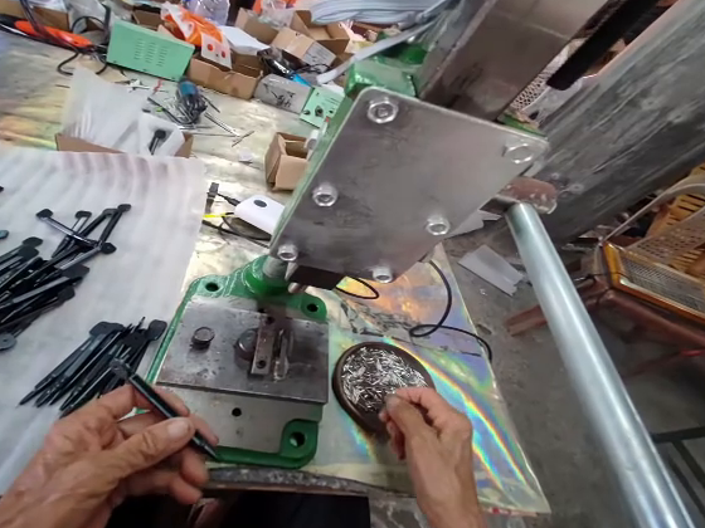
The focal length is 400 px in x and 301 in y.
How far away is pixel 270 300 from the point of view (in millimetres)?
445

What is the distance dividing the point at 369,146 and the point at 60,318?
1.279 feet

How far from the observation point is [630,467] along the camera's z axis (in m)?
0.15

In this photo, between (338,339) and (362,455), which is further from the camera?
(338,339)

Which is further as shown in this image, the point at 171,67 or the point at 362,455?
the point at 171,67

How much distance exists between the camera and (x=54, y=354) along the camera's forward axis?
349mm

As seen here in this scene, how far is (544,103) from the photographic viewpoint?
163.5cm

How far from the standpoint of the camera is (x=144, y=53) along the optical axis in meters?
0.72

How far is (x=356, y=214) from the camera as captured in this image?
0.19 meters

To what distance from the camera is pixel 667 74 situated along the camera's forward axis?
113.7 cm

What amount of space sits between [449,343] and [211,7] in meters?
1.15

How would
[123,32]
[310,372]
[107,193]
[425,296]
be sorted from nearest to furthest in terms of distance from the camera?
[310,372] → [107,193] → [425,296] → [123,32]

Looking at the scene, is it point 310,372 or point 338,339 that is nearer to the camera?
point 310,372

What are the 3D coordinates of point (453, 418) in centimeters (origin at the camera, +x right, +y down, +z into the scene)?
(7.8, 16.3, 35.8)

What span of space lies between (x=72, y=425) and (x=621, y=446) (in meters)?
0.25

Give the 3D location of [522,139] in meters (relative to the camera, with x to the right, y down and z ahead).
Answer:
(0.062, -0.061, 0.146)

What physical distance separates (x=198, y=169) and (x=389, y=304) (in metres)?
0.36

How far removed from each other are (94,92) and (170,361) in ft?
1.52

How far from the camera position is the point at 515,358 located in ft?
4.86

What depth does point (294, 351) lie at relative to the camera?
0.40 meters

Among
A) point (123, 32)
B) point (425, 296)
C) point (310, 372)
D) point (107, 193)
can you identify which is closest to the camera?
point (310, 372)

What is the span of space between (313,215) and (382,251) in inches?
1.85

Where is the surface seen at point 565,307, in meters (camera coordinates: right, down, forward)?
(0.091, 0.024, 0.190)
